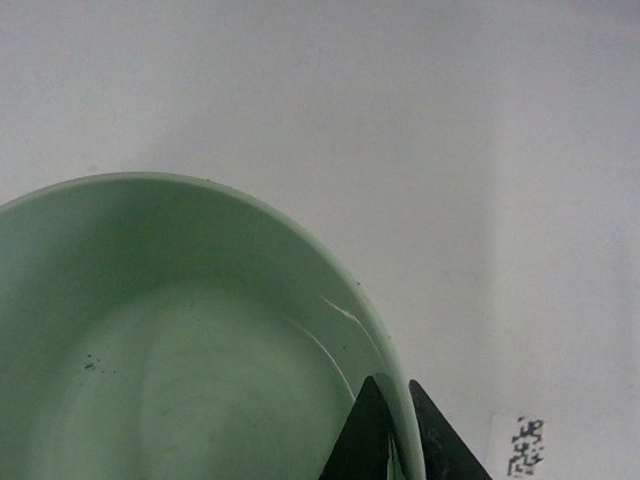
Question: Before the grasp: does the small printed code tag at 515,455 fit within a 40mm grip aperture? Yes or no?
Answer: Yes

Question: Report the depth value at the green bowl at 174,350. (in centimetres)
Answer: It's roughly 12.5cm from the lens.

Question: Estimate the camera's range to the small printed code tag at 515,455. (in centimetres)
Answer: Maybe 14.2cm.

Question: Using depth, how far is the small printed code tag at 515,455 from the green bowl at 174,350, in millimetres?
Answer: About 105mm.

